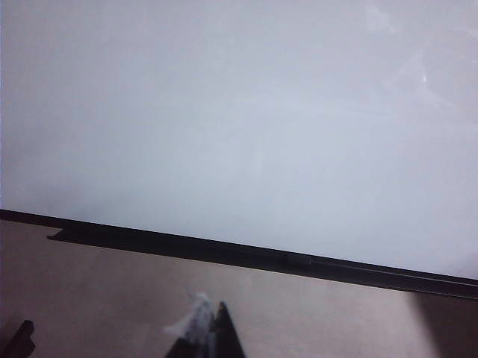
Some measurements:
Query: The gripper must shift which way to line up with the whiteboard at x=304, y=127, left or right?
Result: The side of the gripper that the whiteboard at x=304, y=127 is on is the right.
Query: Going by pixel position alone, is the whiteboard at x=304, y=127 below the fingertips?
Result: No.
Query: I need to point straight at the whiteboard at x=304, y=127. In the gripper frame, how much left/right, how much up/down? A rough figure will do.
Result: To center the whiteboard at x=304, y=127 on the tool axis, the gripper moves 72 mm right and 51 mm down.
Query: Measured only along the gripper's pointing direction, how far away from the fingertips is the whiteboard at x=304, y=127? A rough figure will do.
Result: The forward distance from the fingertips along the gripper's axis to the whiteboard at x=304, y=127 is 292 mm.
